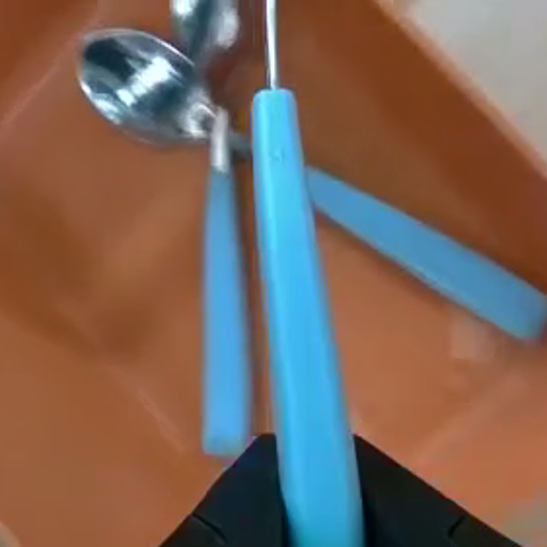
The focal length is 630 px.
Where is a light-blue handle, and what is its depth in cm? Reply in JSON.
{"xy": [450, 265], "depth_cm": 18.5}
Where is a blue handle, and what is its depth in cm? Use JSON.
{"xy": [224, 314], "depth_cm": 19.0}
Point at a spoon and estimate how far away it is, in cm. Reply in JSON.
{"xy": [143, 84], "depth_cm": 18.7}
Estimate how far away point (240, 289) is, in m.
0.19
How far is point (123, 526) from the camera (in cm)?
16.0
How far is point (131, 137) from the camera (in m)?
0.20
